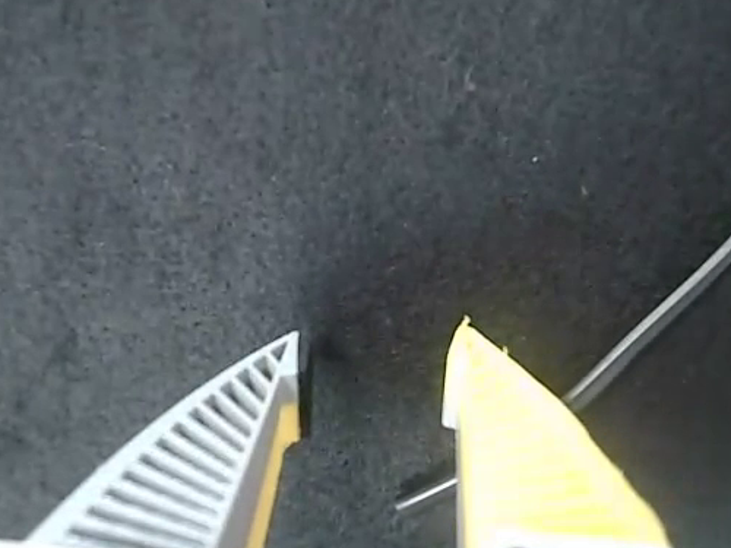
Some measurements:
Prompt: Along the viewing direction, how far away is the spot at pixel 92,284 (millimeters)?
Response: 128 mm

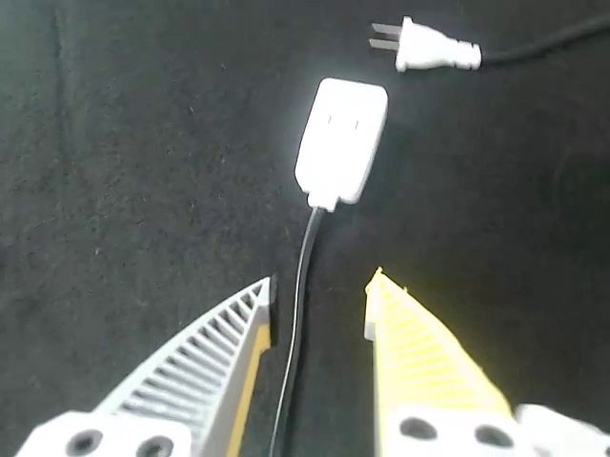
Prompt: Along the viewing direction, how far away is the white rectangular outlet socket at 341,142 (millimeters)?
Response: 188 mm

